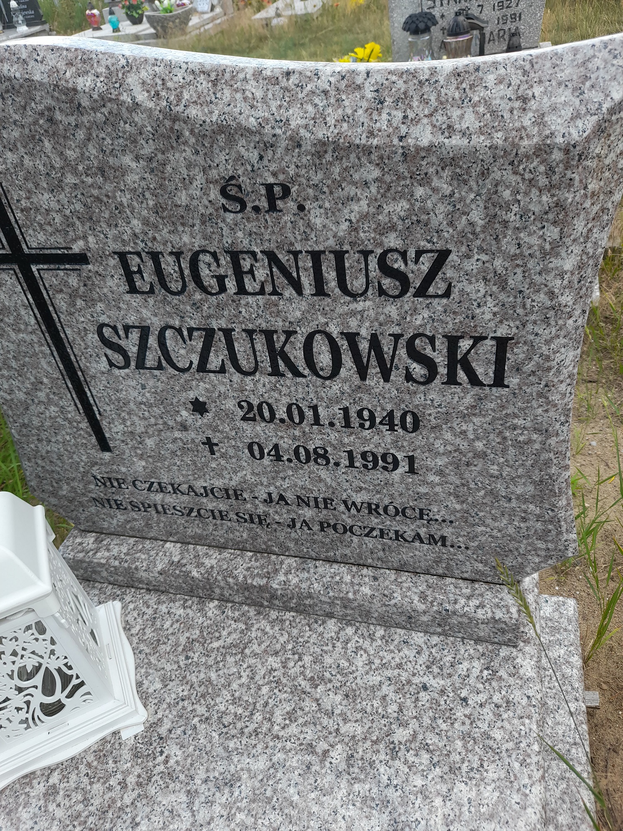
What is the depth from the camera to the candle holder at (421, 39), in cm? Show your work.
Edges: (421, 11), (413, 60)
Physical size parallel to the image plane: about 21.3 cm
Size in pixels = sqrt((421 - 413)^2 + (60 - 11)^2) = 50 px
Focal length: about 600 px
Distance = focal length * physical size / size in pixels = 600 * 21.3 / 50 = 255.6 cm
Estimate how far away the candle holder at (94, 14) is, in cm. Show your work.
Edges: (91, 2), (94, 30)
Physical size parallel to the image plane: about 23.8 cm
Size in pixels = sqrt((94 - 91)^2 + (30 - 2)^2) = 28 px
Distance = focal length * physical size / size in pixels = 600 * 23.8 / 28 = 510.0 cm
